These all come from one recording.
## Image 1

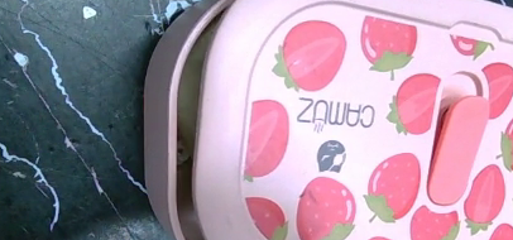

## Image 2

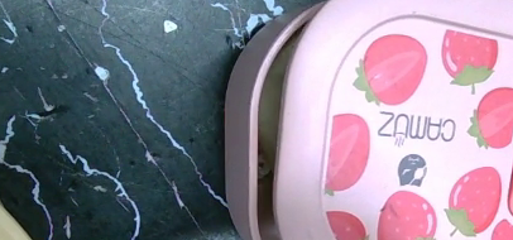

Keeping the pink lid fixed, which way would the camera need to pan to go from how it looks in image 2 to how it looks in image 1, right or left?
right
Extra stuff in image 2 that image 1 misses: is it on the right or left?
left
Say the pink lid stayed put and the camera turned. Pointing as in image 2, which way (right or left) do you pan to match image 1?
right
